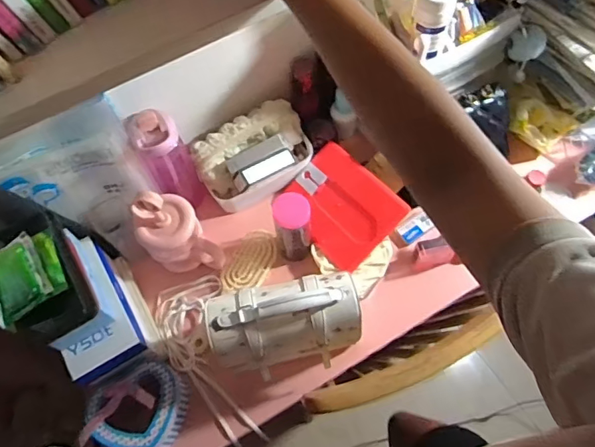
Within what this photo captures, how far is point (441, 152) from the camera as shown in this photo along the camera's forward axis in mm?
319

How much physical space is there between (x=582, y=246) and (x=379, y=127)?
15.5 cm

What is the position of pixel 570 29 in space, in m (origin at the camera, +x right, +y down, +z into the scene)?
(0.420, -0.298, 0.737)

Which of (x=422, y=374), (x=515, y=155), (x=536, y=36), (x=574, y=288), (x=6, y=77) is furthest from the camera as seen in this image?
(x=515, y=155)

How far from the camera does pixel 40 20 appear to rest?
36.6 cm

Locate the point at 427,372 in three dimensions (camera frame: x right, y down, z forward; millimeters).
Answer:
(168, 192, 618)

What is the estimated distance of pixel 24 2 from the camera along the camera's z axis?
351mm

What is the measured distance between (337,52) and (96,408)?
57.2 centimetres

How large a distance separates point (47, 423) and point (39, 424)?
0.021 meters

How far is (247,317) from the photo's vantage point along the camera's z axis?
58.9cm

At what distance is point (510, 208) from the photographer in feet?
0.938

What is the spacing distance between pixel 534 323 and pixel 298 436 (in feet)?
4.120

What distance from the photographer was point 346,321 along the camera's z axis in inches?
23.61

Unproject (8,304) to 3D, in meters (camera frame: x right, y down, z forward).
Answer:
(-0.326, 0.092, 0.537)

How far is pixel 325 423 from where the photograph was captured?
136.1 cm

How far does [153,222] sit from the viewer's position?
721 millimetres

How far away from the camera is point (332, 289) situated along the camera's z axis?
0.594 m

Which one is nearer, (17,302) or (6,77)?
(6,77)

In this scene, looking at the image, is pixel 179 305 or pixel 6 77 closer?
pixel 6 77

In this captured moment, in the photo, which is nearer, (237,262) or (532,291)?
(532,291)

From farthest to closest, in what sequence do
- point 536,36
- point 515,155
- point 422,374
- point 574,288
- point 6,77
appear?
point 515,155 > point 536,36 > point 422,374 > point 6,77 > point 574,288

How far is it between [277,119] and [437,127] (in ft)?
1.693

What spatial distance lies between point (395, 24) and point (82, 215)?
540 millimetres
